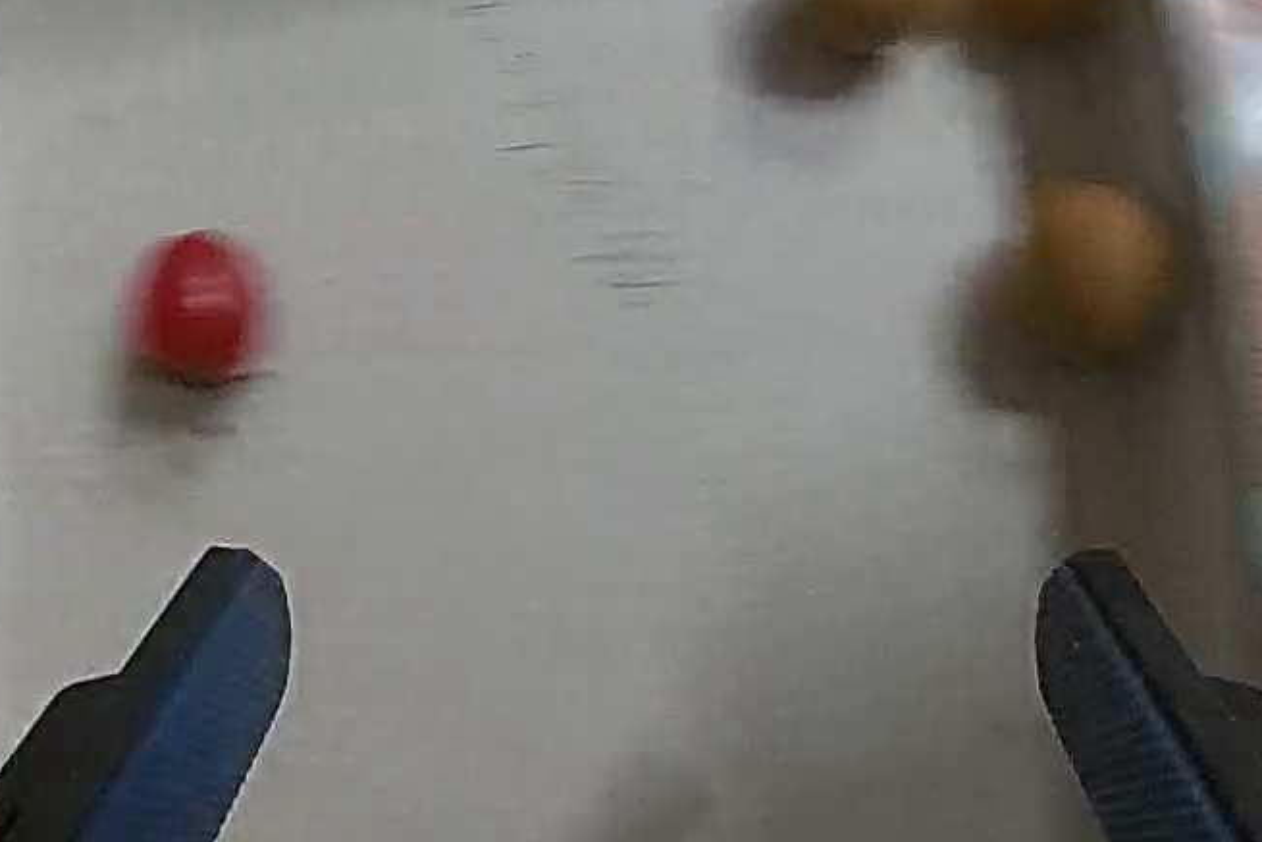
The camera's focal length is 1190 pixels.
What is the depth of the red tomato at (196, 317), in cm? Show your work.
True size ≈ 2.3 cm
Endpoints: (187, 380), (209, 231)
Size in the image = √((209 - 187)² + (380 - 231)²) = 151 px
Distance = focal length × true size / size in the image = 1190 × 2.3 / 151 = 18.1 cm
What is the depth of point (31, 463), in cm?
18.2
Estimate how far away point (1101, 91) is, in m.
0.193
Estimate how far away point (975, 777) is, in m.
0.169
